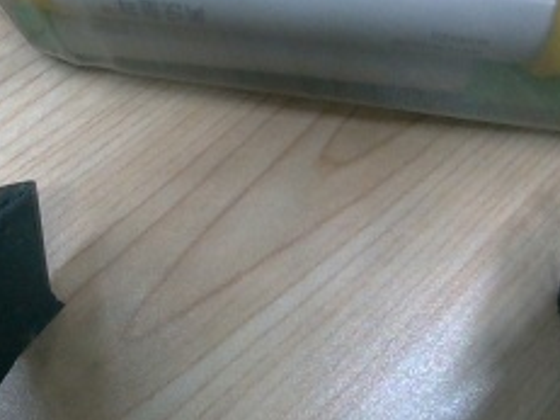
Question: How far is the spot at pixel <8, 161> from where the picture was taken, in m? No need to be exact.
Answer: 0.11 metres.

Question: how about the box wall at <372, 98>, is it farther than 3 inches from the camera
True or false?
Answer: True.

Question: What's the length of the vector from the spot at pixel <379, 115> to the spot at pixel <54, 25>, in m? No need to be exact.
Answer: 0.07 metres.

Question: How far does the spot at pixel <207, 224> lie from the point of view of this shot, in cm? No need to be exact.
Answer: 10 centimetres.

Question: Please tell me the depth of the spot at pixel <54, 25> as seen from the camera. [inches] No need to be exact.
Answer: 4 inches.

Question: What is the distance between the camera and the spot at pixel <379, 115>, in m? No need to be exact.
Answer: 0.12 metres.

